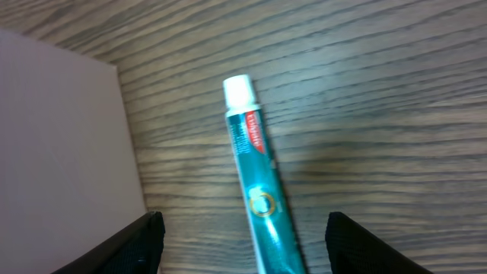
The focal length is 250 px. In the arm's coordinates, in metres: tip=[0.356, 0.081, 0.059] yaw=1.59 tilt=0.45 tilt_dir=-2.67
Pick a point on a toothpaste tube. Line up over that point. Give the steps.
Toothpaste tube: at (278, 256)
Where the gripper would land: (259, 193)
Gap right in the picture ≈ 0.010 m
Gap up in the picture ≈ -0.038 m
Picture right, in the arm's axes = (cos(yaw), sin(yaw)) = (cos(1.59), sin(1.59)) = (-0.019, 1.000)
Picture up, in the arm's axes = (-sin(yaw), cos(yaw)) = (-1.000, -0.019)
Move = gap right × picture right + gap up × picture up = 0.010 × (-0.019, 1.000) + (-0.038) × (-1.000, -0.019) = (0.038, 0.011) m
New position = tip + move = (0.356, 0.081) + (0.038, 0.011) = (0.394, 0.092) m
Distance to move = √(0.038² + 0.011²) = 0.040 m
Already lined up (within 0.02 m)? 0.040 ≥ 0.02, so no
